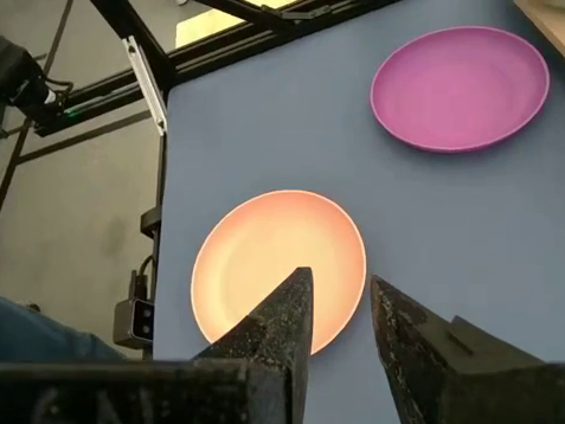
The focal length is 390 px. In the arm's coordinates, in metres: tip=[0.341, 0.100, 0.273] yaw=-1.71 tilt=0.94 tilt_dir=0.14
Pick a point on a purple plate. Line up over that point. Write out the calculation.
Purple plate: pixel (461, 83)
Where the gripper would land: (423, 387)
Offset right in the picture ≈ 0.097 m
Offset up in the picture ≈ 0.335 m
Picture right, in the arm's axes = (cos(yaw), sin(yaw)) = (cos(-1.71), sin(-1.71)) = (-0.139, -0.990)
Picture up, in the arm's axes = (-sin(yaw), cos(yaw)) = (0.990, -0.139)
Move = offset right * picture right + offset up * picture up = 0.097 * (-0.139, -0.990) + 0.335 * (0.990, -0.139) = (0.318, -0.143) m
Goal = tip + move = (0.341, 0.100) + (0.318, -0.143) = (0.659, -0.043) m
Length of the move = sqrt(0.318^2 + (-0.143)^2) = 0.349 m
Lined up to begin with (within 0.02 m)? 0.349 >= 0.02, so no
